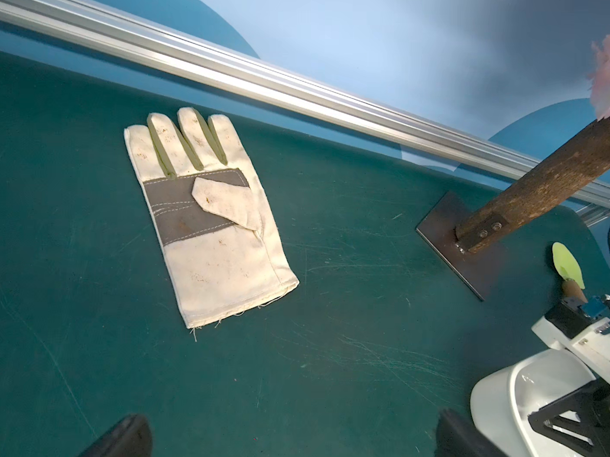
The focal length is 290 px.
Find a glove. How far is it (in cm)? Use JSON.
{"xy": [229, 271], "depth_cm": 30.3}
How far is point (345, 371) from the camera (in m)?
0.304
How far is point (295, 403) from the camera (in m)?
0.274
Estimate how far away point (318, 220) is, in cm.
37.4
